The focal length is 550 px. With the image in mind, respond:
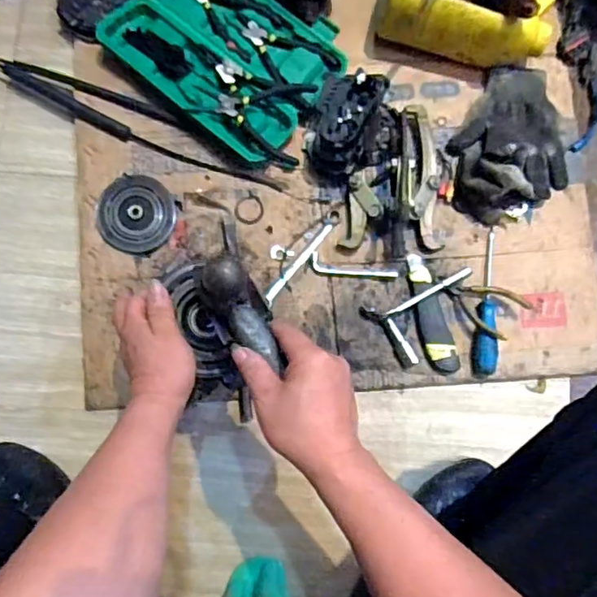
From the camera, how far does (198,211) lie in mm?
772

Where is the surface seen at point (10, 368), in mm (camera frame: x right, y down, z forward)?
(-387, 94, 718)

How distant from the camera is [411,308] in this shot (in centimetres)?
73.7

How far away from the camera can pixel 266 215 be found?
0.77 m

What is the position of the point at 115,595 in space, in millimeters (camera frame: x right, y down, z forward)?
(-107, 173, 299)

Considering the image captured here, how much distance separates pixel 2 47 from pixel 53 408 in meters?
0.53

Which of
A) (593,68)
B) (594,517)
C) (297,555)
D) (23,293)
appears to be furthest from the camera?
(593,68)

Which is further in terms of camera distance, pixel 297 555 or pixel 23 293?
pixel 23 293

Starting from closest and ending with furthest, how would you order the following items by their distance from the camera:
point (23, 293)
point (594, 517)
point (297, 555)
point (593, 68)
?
1. point (594, 517)
2. point (297, 555)
3. point (23, 293)
4. point (593, 68)

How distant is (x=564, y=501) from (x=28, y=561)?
0.34 metres

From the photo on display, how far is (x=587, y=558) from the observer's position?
344 mm

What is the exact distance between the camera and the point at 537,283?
0.76 metres

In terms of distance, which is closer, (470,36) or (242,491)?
(242,491)

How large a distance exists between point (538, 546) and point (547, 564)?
0.040 ft

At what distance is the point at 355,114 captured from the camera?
2.388 ft

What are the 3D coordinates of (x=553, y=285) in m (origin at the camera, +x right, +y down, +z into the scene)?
(0.343, -0.015, 0.760)

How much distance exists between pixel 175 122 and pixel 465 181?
0.41m

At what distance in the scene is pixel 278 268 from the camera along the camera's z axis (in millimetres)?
752

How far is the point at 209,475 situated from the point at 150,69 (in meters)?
0.56

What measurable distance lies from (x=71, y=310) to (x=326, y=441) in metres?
0.50

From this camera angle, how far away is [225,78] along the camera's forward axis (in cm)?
78.3

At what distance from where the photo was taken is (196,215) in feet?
2.53
